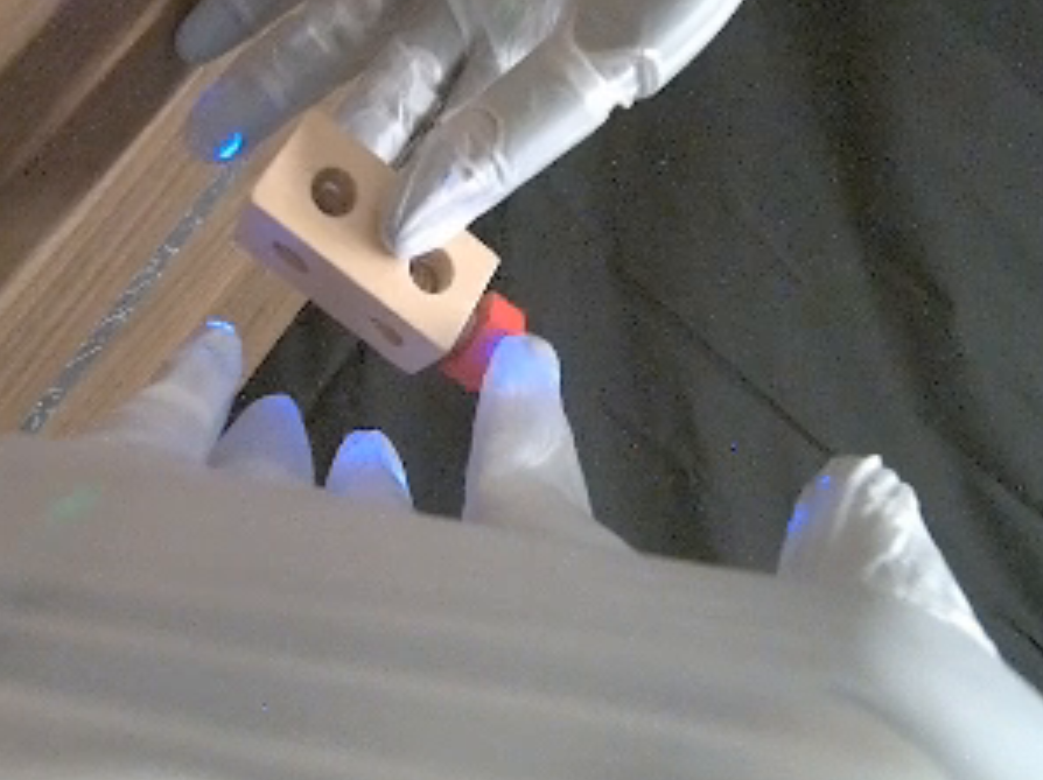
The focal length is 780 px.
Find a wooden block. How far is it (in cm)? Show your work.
Position in the image: (404, 302)
Edge pixels: (268, 170), (468, 323)
Size in pixels = √((468 − 268)² + (323 − 170)²) = 252 px
Physical size ≈ 6.1 cm
Depth = focal length × physical size / size in pixels = 780 × 6.1 / 252 = 18.9 cm
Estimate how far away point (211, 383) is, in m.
0.135
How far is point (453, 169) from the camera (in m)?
0.186
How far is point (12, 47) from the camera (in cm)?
20.8
